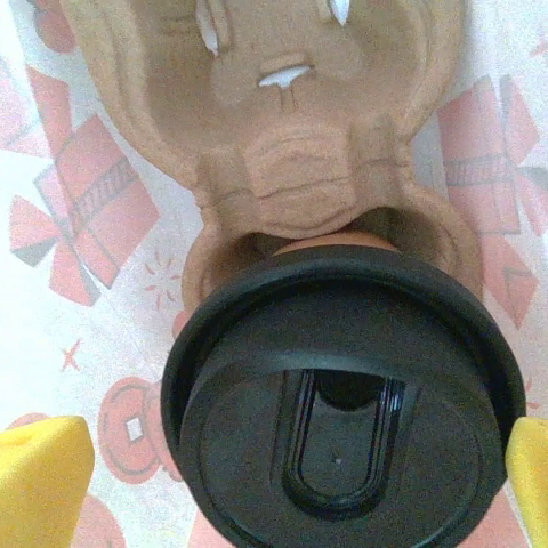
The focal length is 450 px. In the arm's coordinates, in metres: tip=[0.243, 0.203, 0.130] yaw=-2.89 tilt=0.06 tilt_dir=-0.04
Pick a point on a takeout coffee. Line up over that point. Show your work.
Takeout coffee: pixel (344, 400)
Spot straight below the gripper: (302, 420)
Offset right in the image ≈ 0.009 m
Offset up in the image ≈ 0.004 m
Image right, in the arm's axes = (cos(yaw), sin(yaw)) = (cos(-2.89), sin(-2.89)) = (-0.969, -0.249)
Image up, in the arm's axes = (-sin(yaw), cos(yaw)) = (0.249, -0.969)
Move = offset right × image right + offset up × image up = 0.009 × (-0.969, -0.249) + 0.004 × (0.249, -0.969) = (-0.008, -0.006) m
Goal = tip + move = (0.243, 0.203) + (-0.008, -0.006) = (0.235, 0.197) m
Length of the move = √((-0.008)² + (-0.006)²) = 0.010 m
Already lined up (within 0.02 m)? 0.010 < 0.02, so yes
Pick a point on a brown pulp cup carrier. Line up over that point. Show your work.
Brown pulp cup carrier: pixel (306, 148)
Spot straight below the gripper: (302, 420)
Offset right in the image ≈ -0.002 m
Offset up in the image ≈ 0.047 m
Image right, in the arm's axes = (cos(yaw), sin(yaw)) = (cos(-2.89), sin(-2.89)) = (-0.969, -0.249)
Image up, in the arm's axes = (-sin(yaw), cos(yaw)) = (0.249, -0.969)
Move = offset right × image right + offset up × image up = -0.002 × (-0.969, -0.249) + 0.047 × (0.249, -0.969) = (0.014, -0.045) m
Goal = tip + move = (0.243, 0.203) + (0.014, -0.045) = (0.257, 0.158) m
Length of the move = √(0.014² + (-0.045)²) = 0.047 m
Already lined up (within 0.02 m)? 0.047 ≥ 0.02, so no
